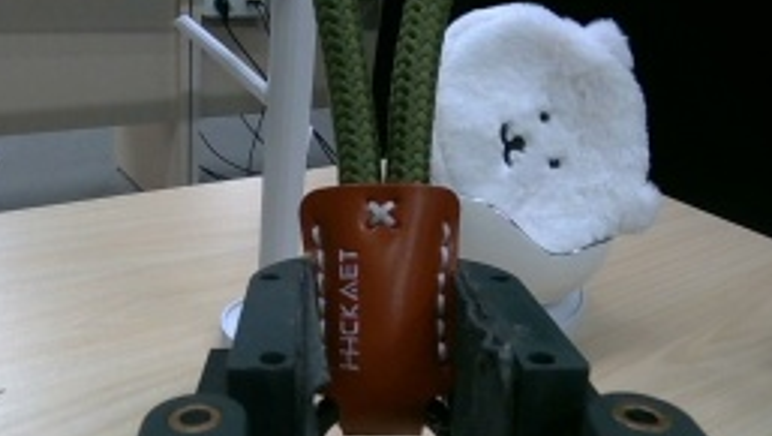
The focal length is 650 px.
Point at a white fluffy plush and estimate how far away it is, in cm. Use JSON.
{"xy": [539, 130], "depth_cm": 35.5}
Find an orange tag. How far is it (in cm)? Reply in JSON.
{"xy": [379, 230], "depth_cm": 9.6}
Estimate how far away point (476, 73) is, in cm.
34.5
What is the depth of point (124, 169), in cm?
215.4
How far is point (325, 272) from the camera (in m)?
0.100
